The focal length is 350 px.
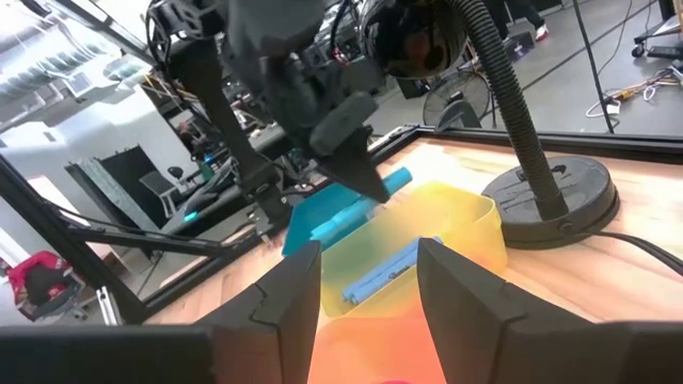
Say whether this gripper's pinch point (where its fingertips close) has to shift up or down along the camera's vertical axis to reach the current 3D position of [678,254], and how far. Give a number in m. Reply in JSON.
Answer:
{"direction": "down", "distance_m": 0.026}

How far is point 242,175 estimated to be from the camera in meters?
0.68

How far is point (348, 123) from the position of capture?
261 mm

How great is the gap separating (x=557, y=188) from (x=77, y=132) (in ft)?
19.84

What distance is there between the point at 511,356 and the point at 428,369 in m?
0.24

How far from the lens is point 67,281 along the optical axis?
16.121 ft

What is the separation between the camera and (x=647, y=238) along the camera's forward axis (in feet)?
0.92

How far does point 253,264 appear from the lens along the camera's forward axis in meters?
0.68

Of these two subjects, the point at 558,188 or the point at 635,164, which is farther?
the point at 635,164

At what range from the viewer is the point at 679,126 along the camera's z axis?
196.2cm

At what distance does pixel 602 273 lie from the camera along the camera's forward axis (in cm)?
27.3

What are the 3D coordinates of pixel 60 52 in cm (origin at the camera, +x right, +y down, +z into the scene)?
(-335.0, -171.1, 413.1)

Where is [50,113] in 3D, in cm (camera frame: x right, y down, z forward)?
(-383.7, -108.3, 457.2)

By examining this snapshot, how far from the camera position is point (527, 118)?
0.949 feet

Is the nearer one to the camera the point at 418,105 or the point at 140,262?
the point at 418,105

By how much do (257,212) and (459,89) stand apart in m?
2.56

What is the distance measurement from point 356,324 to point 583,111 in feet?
9.43

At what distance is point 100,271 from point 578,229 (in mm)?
792

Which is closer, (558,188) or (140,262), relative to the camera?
(558,188)

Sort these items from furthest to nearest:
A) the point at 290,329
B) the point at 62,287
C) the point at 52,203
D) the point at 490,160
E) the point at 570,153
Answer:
the point at 62,287
the point at 52,203
the point at 490,160
the point at 570,153
the point at 290,329

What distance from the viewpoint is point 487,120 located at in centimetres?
295.9

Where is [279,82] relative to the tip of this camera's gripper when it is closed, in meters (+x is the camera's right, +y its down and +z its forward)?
(-0.062, -0.116, 0.192)

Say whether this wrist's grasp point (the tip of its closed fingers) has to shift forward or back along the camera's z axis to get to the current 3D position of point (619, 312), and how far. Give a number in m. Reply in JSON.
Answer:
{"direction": "forward", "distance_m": 0.132}

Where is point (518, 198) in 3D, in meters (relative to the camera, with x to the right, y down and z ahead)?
(0.190, 0.004, 0.365)

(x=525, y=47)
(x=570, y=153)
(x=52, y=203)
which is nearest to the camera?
(x=570, y=153)

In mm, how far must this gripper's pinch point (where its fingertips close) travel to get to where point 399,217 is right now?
319

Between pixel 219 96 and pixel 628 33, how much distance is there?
167.95 inches
